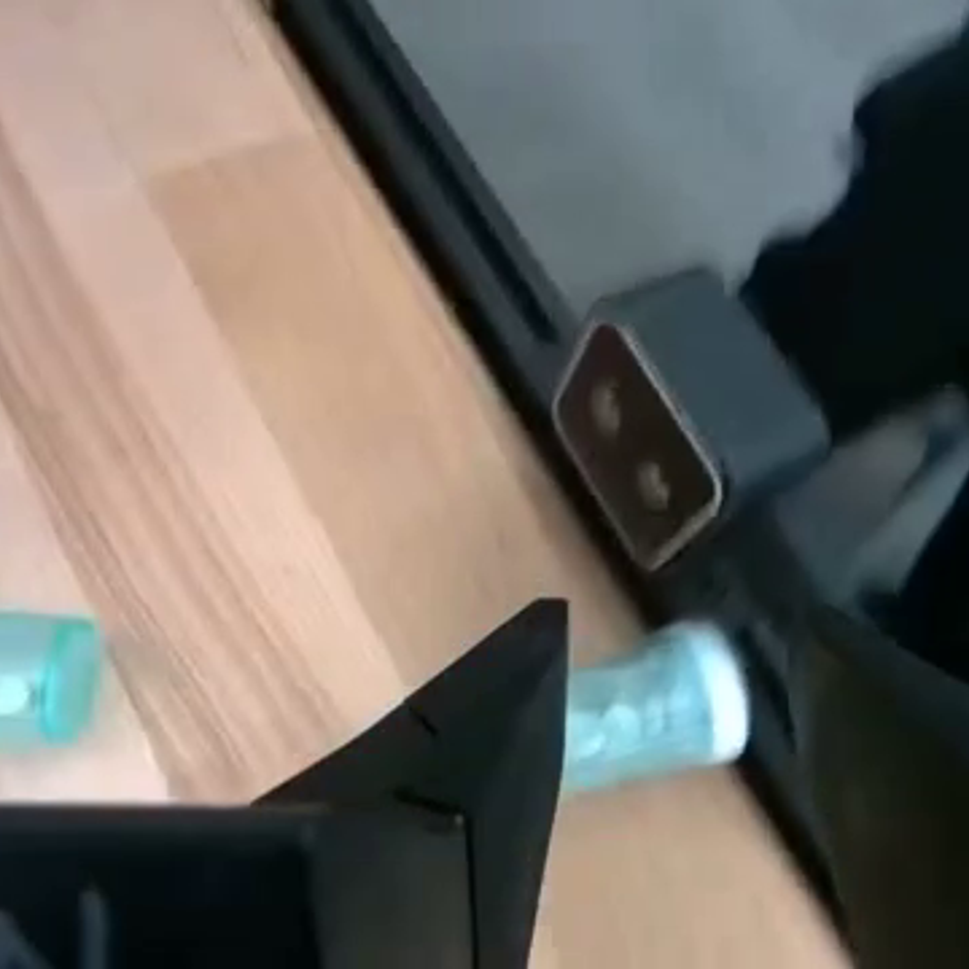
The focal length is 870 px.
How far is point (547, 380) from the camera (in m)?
0.206
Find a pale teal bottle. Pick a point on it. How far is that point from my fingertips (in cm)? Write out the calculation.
Where the fingertips would meet: at (683, 646), depth ~ 11.0 cm
Pale teal bottle: at (652, 706), depth ~ 16.4 cm
Ahead = object depth - fingertip depth = 16.4 - 11.0 = 5.4 cm
Right of the fingertips ~ -0.1 cm
Down from the fingertips ~ 2.1 cm
Total distance = sqrt(ahead**2 + right**2 + down**2) = sqrt(5.4**2 + (-0.1)**2 + 2.1**2) = 5.8 cm
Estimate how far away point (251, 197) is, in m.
0.217
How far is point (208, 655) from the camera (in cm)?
17.3
